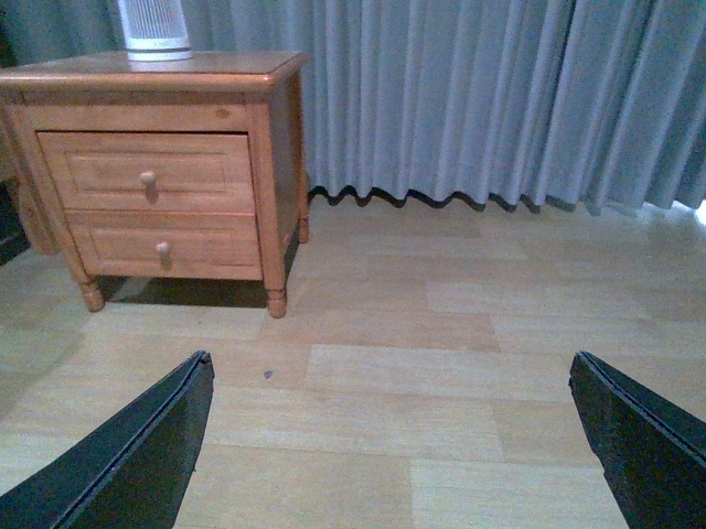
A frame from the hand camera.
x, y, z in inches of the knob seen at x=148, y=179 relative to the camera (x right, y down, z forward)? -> (-14.4, -6.4, 30.7)
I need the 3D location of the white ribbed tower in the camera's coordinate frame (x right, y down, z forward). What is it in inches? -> (-15.1, -18.1, 33.3)
